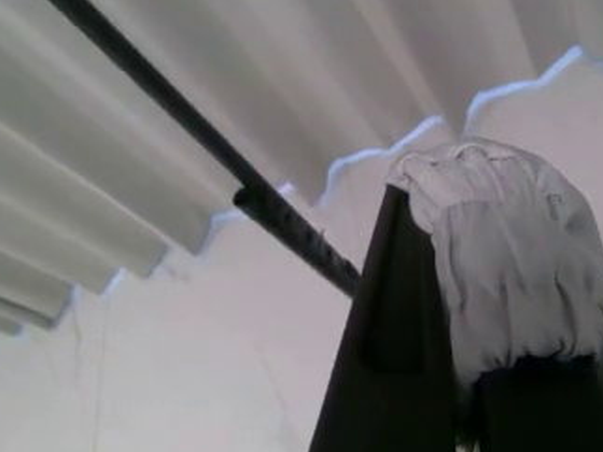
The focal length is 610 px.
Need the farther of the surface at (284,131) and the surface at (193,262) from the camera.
surface at (193,262)
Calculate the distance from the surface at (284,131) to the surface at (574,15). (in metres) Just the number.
0.73
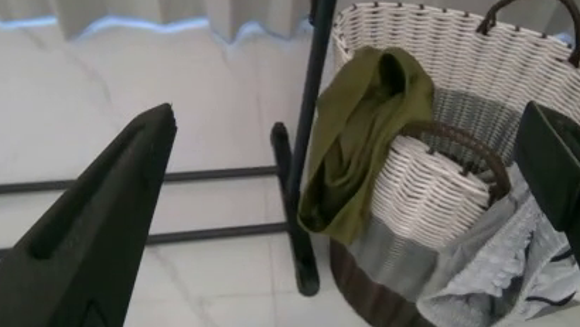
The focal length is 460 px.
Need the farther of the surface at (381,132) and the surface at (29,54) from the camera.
surface at (29,54)
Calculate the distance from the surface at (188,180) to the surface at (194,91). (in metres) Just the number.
0.28
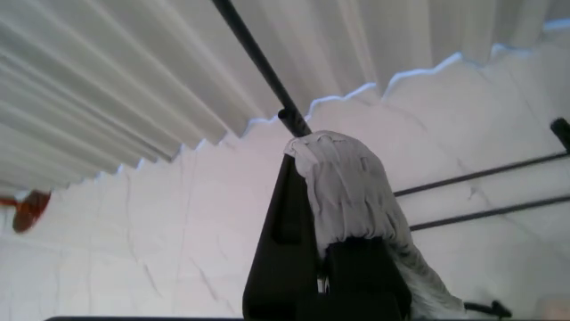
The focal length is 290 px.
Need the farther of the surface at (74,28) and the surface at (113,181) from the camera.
surface at (113,181)
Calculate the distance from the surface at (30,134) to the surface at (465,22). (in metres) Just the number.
2.20
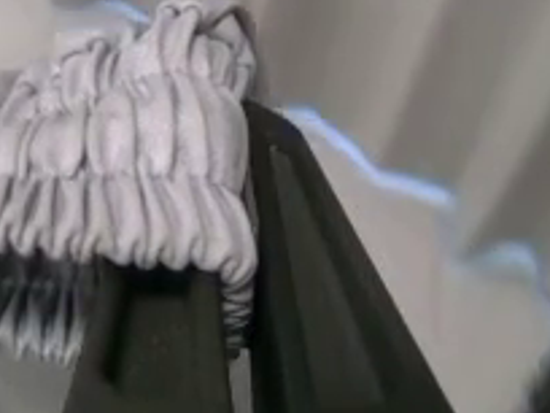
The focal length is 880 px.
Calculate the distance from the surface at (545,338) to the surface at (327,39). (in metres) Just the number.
0.54
